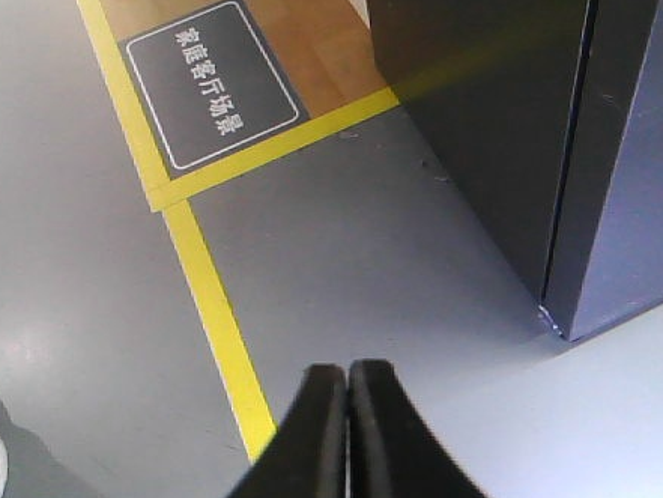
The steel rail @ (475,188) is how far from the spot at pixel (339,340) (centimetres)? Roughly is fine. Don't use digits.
steel rail not visible

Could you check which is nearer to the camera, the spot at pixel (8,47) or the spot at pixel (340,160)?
the spot at pixel (340,160)

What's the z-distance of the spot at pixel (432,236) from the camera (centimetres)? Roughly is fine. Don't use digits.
one hundred twenty-five centimetres

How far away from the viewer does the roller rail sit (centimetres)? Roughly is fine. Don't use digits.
no roller rail visible

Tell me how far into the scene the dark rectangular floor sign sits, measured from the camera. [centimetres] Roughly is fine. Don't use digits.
one hundred fifty-two centimetres

